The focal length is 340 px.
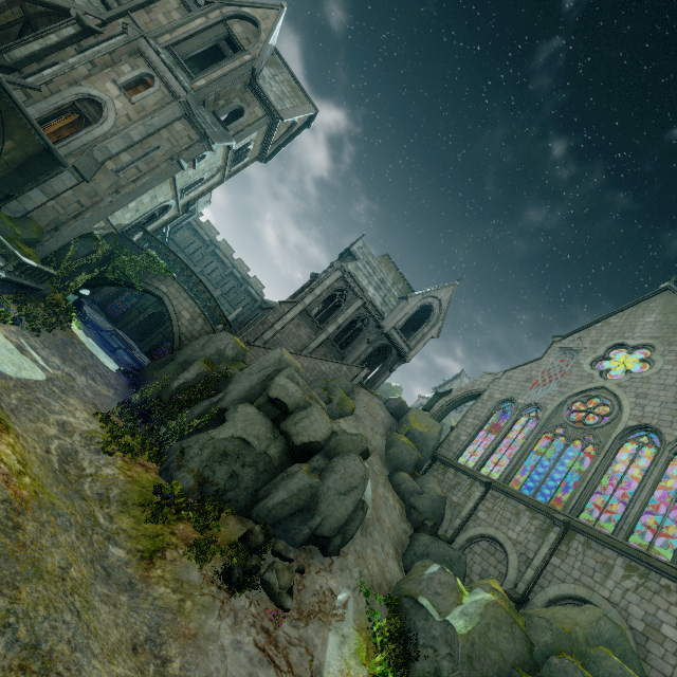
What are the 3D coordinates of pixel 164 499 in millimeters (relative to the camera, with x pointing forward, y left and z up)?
(11828, 6080, -5637)

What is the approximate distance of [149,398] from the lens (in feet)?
64.0

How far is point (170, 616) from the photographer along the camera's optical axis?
27.5ft

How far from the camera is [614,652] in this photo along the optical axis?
11852mm

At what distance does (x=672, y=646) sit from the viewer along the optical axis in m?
12.0

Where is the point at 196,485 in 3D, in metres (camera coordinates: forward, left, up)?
(13.37, 5.62, -5.79)

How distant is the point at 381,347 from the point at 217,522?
25.9m

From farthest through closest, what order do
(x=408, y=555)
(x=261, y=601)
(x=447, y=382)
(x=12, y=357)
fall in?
1. (x=447, y=382)
2. (x=408, y=555)
3. (x=12, y=357)
4. (x=261, y=601)

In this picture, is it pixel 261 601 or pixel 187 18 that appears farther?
pixel 187 18

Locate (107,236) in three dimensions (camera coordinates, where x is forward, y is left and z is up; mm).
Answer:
(20922, 14286, 6309)

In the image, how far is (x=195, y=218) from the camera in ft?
142

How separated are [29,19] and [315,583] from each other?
3115 centimetres

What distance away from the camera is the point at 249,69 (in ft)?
70.5

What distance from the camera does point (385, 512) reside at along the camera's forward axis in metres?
18.2

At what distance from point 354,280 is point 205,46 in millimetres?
19174

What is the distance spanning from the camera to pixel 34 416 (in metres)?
10.5

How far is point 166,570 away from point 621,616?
17.0 meters

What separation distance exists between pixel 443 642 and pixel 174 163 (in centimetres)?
2592

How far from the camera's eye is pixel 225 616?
9.33 m

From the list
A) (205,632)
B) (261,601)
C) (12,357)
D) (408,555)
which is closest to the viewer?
(205,632)

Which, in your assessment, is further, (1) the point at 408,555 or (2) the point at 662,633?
(1) the point at 408,555

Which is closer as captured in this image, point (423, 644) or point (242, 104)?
point (423, 644)

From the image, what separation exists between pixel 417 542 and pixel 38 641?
16379mm
